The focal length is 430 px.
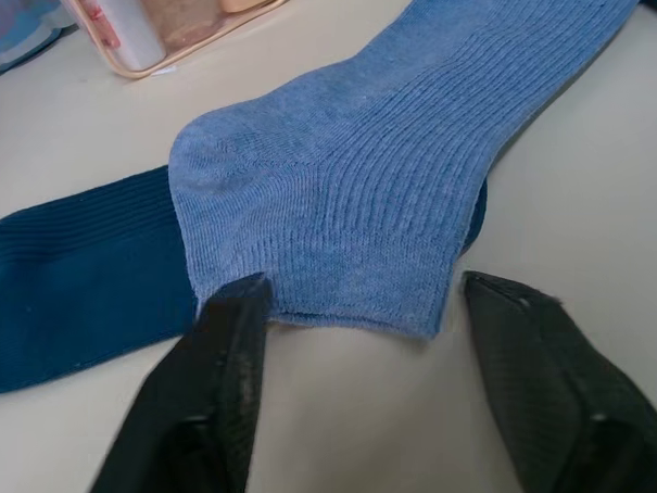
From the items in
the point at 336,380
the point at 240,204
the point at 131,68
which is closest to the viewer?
the point at 336,380

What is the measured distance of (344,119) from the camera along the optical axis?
0.416 ft

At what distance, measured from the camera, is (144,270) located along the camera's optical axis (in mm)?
132

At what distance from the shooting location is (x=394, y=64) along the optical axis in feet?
0.48

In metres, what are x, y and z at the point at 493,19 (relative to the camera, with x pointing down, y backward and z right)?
(-0.076, -0.142, 0.055)

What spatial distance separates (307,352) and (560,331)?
56mm

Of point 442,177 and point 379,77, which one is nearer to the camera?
point 442,177

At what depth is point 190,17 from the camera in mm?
234

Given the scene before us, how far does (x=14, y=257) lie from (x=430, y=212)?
0.444 ft

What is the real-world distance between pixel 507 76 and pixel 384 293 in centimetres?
7.8

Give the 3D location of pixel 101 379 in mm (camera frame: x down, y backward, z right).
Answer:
(35, -115, -61)

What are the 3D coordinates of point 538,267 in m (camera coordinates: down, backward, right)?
(0.005, -0.102, 0.050)

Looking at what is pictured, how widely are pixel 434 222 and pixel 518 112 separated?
0.157 ft

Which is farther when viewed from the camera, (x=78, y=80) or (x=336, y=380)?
(x=78, y=80)

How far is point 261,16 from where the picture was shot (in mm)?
251

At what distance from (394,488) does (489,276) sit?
0.05 metres

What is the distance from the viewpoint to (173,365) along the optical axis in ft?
0.21

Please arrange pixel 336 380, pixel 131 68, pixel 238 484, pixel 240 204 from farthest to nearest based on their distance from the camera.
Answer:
pixel 131 68 > pixel 240 204 > pixel 336 380 > pixel 238 484

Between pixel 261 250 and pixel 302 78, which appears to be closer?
pixel 261 250

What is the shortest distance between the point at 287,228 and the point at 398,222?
2.8cm

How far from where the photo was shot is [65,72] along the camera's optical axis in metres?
0.28

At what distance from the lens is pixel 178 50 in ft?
0.78

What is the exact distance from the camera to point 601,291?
9.4 centimetres
